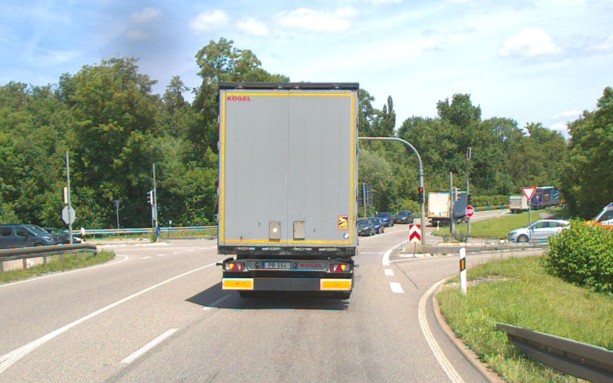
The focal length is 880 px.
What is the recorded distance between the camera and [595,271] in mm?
22747

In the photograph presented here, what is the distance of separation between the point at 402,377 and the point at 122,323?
6.24m

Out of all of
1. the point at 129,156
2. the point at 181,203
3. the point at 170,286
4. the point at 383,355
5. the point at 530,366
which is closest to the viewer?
the point at 530,366

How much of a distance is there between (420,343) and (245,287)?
198 inches

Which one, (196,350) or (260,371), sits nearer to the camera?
(260,371)

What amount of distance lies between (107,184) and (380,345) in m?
65.6

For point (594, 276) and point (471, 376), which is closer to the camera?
point (471, 376)

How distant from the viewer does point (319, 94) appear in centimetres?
1568

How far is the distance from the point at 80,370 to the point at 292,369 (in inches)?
91.2

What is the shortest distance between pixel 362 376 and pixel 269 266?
23.2ft

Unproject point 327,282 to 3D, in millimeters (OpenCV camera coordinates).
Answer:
(386, 1562, 15770)

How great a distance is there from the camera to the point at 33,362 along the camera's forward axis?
9970mm

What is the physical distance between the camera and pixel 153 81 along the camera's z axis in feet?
257

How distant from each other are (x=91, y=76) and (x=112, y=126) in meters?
4.93

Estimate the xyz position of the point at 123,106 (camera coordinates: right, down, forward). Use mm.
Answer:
(-15362, -6740, 73882)

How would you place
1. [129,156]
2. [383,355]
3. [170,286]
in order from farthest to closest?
[129,156] → [170,286] → [383,355]

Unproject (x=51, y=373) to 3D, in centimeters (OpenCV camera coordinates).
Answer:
(-270, 184, 920)

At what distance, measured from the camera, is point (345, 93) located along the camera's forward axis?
15756 mm

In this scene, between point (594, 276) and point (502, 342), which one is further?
point (594, 276)

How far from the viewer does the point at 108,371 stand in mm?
9287

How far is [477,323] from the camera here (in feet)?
39.7

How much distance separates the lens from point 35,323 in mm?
13639

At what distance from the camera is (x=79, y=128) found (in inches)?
2928
